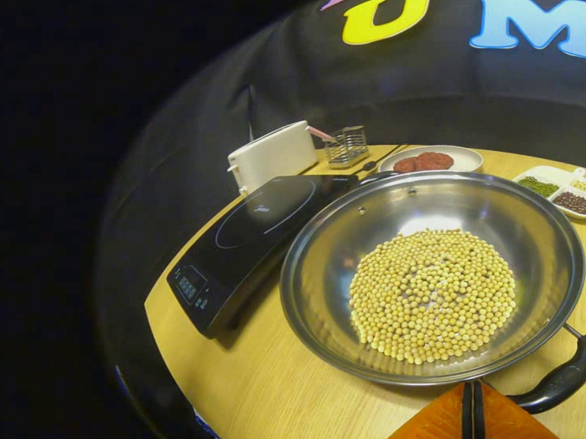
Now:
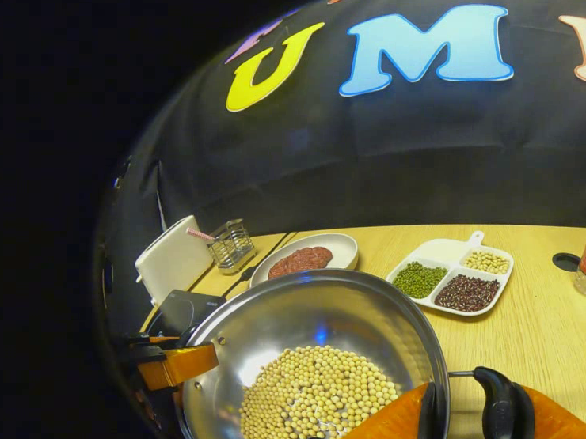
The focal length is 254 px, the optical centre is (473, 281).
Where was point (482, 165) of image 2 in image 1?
out of view
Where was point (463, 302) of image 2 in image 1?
[574, 208]
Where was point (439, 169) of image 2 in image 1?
[553, 116]
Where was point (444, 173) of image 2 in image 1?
[557, 120]
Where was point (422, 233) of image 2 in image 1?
[533, 161]
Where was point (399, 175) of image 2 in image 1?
[518, 114]
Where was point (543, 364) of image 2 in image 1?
out of view
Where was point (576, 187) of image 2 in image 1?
out of view
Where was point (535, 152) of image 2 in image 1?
out of view
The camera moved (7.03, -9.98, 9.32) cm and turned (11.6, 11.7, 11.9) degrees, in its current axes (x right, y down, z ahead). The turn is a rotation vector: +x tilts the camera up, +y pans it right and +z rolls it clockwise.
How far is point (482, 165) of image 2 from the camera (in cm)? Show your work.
In image 1: out of view, so can't triangulate
Depth by eye ≈ 46.4 cm
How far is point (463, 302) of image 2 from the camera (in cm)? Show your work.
In image 1: (574, 208)
Lens distortion: too large to triangulate
Depth by eye ≈ 31.0 cm
